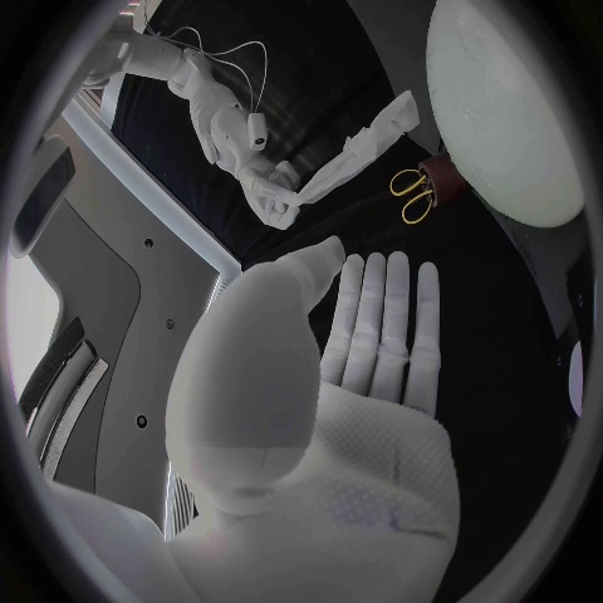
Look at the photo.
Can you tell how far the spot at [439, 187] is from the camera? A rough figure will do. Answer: 23 cm
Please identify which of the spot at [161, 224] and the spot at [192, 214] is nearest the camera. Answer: The spot at [161, 224]
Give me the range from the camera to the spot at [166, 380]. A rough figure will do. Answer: 89 cm
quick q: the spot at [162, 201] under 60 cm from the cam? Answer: No
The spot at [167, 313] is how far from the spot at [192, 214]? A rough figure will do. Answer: 74 cm
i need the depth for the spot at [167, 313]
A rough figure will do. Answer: 98 cm
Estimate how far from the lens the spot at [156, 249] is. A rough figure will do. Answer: 97 cm
